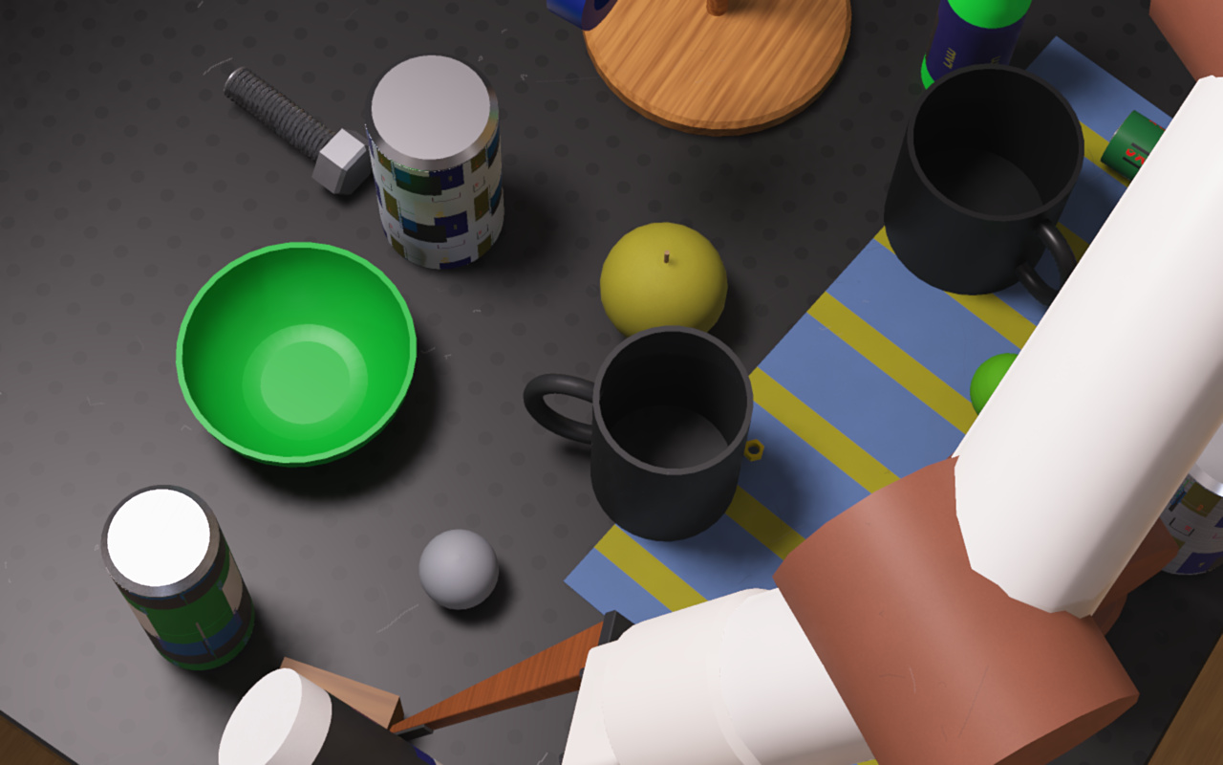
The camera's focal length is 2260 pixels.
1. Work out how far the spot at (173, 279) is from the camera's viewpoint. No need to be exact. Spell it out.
One hundred twenty centimetres
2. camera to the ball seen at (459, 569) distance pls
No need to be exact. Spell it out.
One hundred eleven centimetres
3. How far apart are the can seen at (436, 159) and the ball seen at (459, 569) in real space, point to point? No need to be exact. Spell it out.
Twenty centimetres
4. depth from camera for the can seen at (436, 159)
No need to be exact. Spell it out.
One hundred ten centimetres
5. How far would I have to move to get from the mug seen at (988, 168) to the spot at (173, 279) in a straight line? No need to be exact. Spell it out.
Forty-four centimetres
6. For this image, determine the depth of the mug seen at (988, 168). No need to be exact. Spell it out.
One hundred twenty-three centimetres
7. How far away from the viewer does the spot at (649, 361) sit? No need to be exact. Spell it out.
One hundred twelve centimetres
